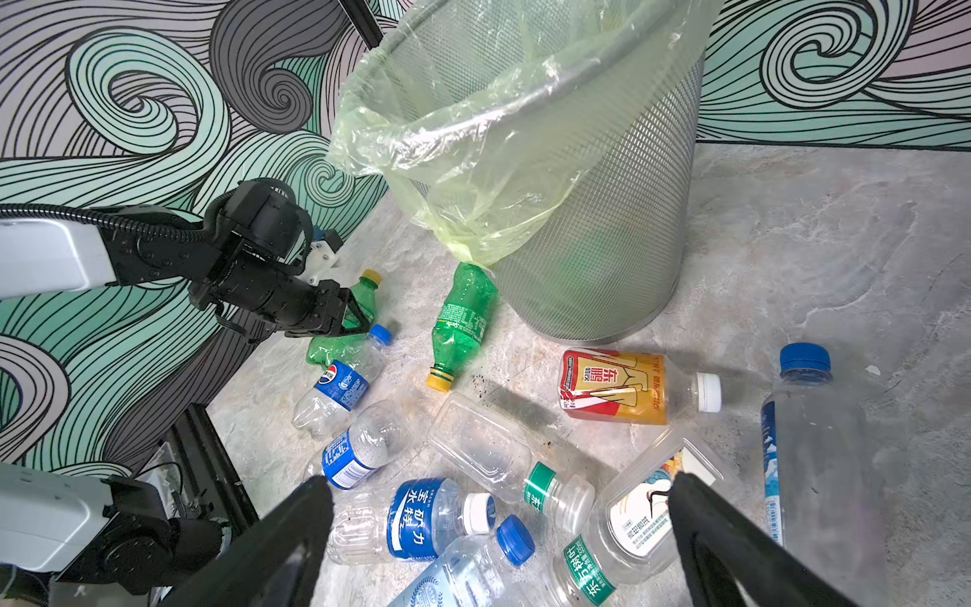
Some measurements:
Estimate the sideways and vertical offset of the blue cap near x=514, y=538 from the gripper's line of sight. Roughly is fine. Write numbers in words.
Answer:
one centimetre to the right, twenty centimetres down
How much more forward travel do the fingers need to be level with the blue cap near x=514, y=538? Roughly is fine. Write numbers in words.
Answer:
eleven centimetres
